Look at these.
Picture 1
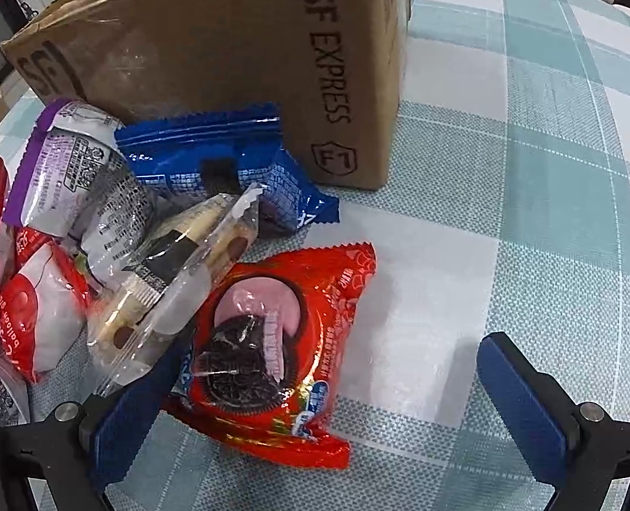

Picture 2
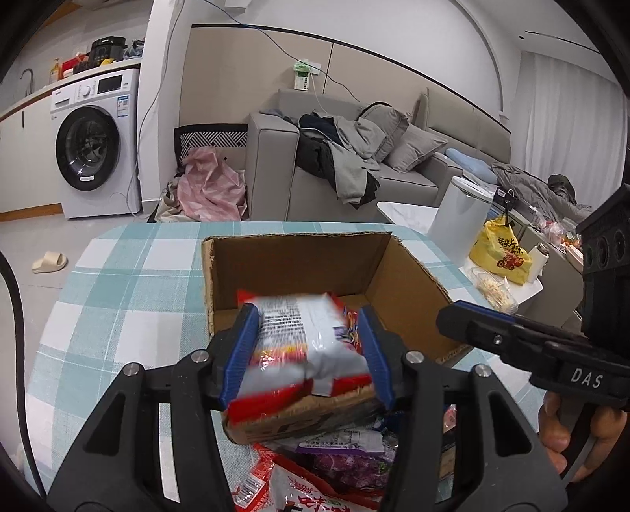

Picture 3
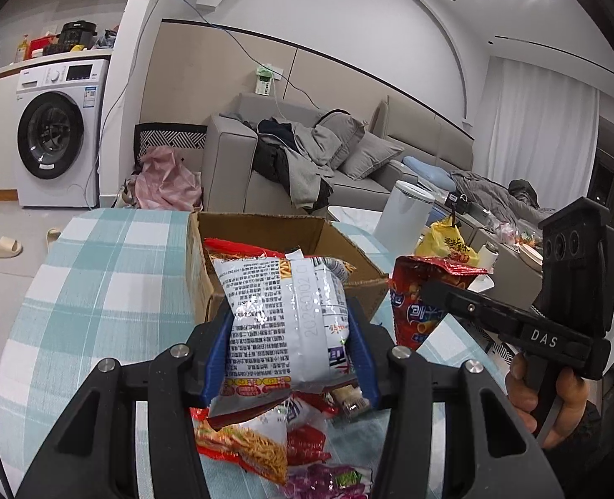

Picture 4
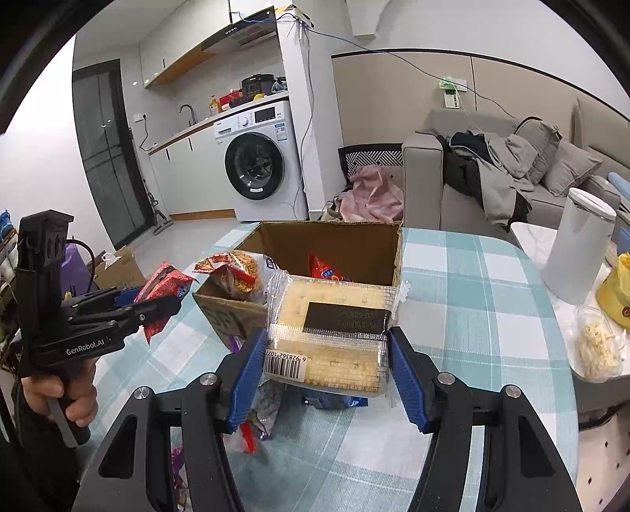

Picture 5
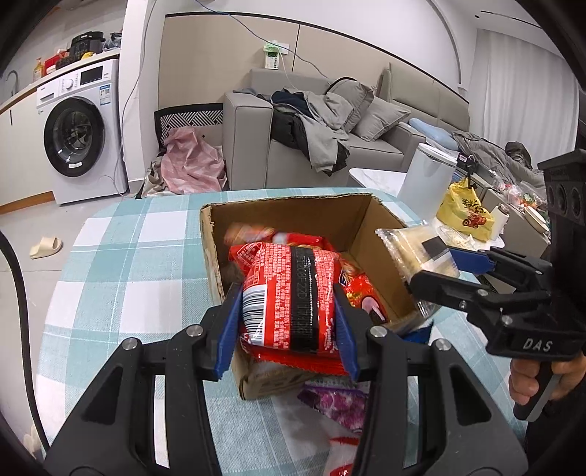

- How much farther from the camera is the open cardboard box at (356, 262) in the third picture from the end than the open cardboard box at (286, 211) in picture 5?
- 9.1 cm
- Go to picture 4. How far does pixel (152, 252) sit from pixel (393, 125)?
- about 222.9 cm
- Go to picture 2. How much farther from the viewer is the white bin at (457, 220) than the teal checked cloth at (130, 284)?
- about 28.3 cm
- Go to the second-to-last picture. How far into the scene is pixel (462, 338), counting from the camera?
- about 24.6 cm
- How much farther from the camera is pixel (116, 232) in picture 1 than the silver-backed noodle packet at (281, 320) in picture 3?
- 3.0 cm
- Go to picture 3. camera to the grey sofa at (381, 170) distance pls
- about 171.5 cm
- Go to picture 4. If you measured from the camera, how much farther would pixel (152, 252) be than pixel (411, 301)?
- about 143.7 cm
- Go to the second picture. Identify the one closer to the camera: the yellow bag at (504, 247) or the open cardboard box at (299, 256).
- the open cardboard box
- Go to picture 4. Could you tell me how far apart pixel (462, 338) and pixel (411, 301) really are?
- about 8.9 cm
